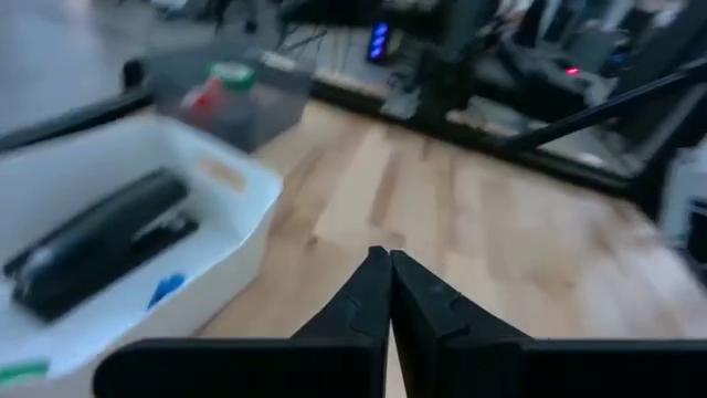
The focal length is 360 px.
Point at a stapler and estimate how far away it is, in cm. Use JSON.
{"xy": [130, 226], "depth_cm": 24.9}
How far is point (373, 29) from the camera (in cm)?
30.8
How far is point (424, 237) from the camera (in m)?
0.380
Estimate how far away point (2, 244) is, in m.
0.225
